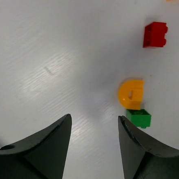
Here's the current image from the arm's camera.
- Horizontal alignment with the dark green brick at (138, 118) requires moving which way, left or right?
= right
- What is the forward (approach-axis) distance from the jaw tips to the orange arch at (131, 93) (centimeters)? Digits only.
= 8.9
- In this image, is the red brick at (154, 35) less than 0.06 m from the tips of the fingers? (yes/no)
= no
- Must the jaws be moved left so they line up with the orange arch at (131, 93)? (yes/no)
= no
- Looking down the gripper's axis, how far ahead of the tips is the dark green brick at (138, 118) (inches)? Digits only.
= 2.0
